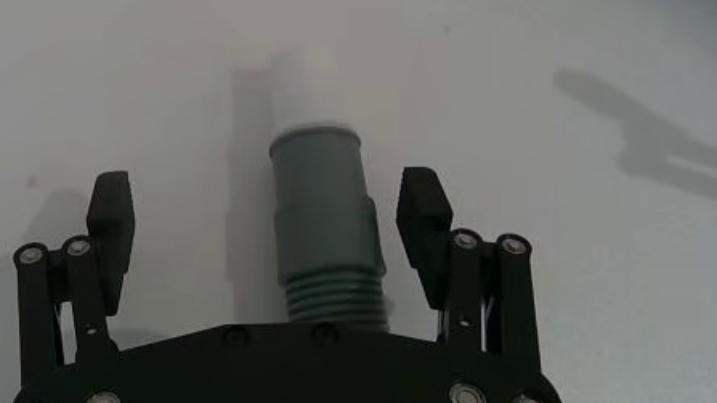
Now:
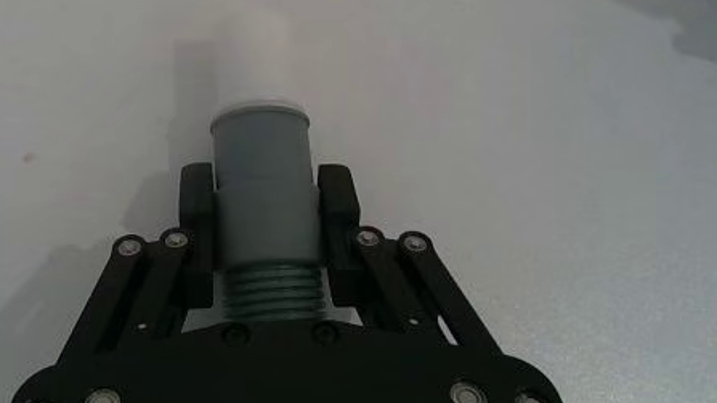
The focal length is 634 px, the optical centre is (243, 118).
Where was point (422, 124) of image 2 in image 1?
[406, 149]
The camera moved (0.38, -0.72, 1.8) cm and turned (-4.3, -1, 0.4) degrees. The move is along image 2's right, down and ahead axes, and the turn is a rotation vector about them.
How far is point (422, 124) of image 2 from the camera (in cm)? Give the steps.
Same point in image 1: (406, 149)
Lens distortion: small
With the camera's turn undone = (406, 149) rotated by (4.3, 1, -0.4) degrees = (418, 100)
Disparity in y = 100 - 124 = -24 px
Pixels from centre = 100 - 118 = -18 px
Depth = (focal length * move down - pixels from centre * move ahead) / disparity = (634 * (-0.72) - (-18) * 1.8) / (-24) = (-456.48 - (-32.4)) / (-24) = -424.08 / (-24) = 17.7 cm
